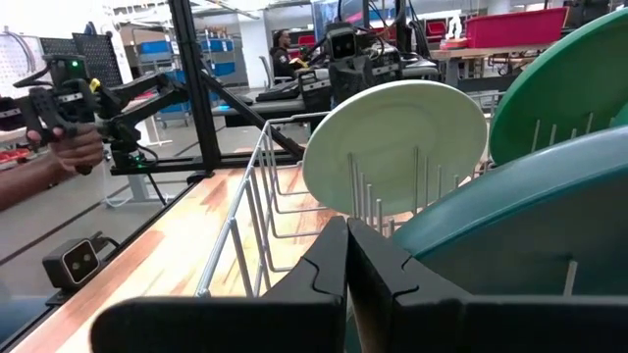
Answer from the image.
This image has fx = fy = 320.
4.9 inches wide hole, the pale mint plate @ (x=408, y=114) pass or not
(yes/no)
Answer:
no
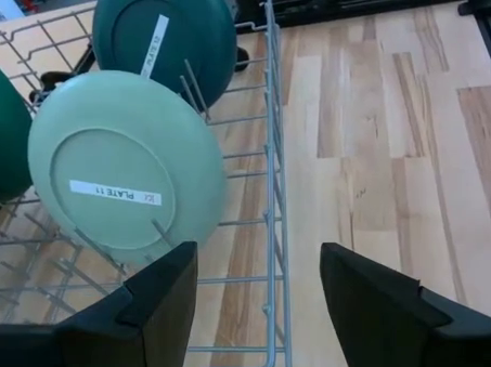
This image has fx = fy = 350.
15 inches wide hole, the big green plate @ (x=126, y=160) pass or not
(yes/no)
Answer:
yes
